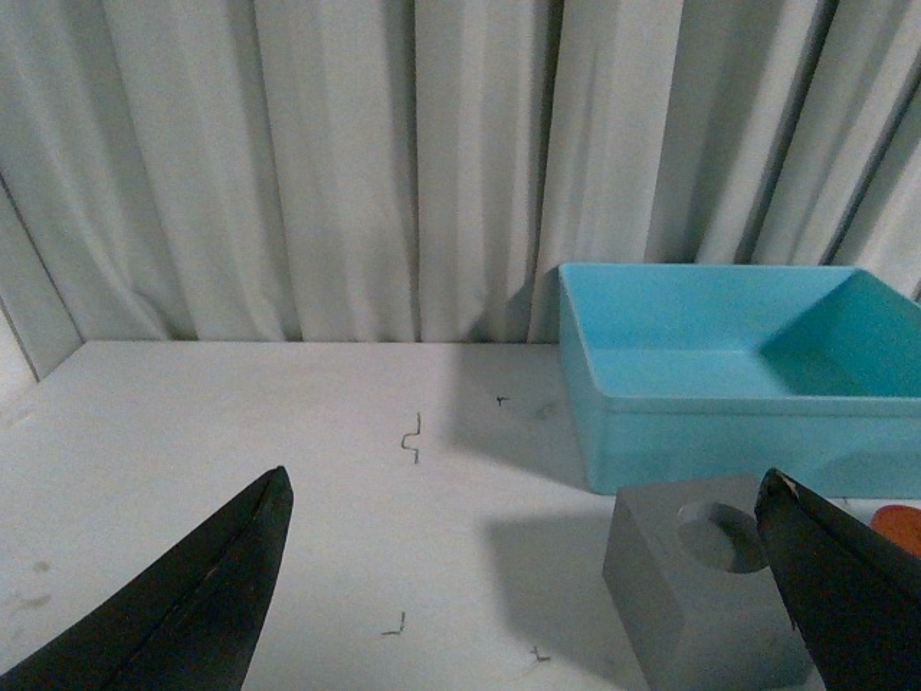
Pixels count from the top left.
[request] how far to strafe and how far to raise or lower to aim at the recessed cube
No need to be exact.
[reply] 4in to the right; 7in down.
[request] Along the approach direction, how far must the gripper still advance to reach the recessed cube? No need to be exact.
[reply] Roughly 5in.
